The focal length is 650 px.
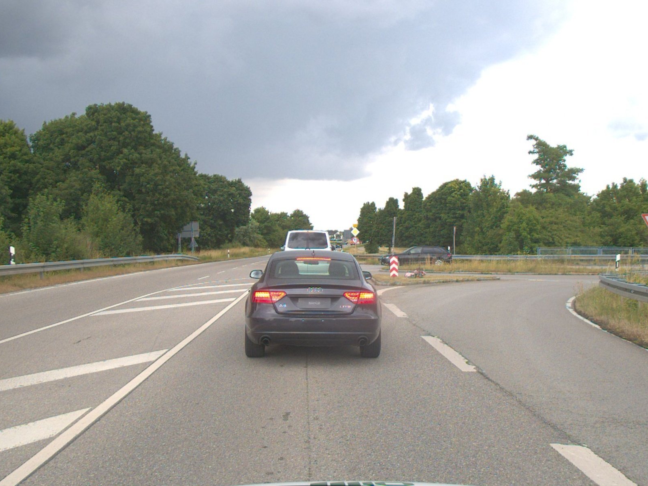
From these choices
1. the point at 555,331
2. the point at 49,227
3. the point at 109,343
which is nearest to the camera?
the point at 109,343

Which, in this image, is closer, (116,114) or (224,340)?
(224,340)

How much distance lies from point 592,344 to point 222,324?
6444 mm

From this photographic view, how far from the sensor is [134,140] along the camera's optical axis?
50.4m

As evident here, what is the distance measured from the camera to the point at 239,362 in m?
8.39

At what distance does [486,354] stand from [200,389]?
13.6 feet

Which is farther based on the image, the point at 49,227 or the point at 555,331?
the point at 49,227

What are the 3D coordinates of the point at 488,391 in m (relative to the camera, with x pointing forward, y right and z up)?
(6.80, 1.71, -1.48)

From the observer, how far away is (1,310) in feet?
47.9

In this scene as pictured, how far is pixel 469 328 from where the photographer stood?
12.0 metres

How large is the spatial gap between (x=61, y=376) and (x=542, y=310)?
11.7 metres

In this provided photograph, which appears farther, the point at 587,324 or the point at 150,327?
the point at 587,324

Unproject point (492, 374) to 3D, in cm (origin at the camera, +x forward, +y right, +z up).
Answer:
(763, 197, -146)

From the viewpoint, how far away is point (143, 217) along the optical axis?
160ft

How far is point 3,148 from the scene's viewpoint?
52257 millimetres

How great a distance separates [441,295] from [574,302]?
376 centimetres

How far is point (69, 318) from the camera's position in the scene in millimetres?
13222

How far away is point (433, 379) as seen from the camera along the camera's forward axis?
7.36 meters

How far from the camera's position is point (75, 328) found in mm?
11632

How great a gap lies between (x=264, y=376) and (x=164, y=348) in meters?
2.40

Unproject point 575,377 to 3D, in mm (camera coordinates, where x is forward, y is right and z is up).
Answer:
(7542, 2907, -1478)

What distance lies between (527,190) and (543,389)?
167 feet

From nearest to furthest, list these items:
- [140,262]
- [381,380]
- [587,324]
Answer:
[381,380] → [587,324] → [140,262]
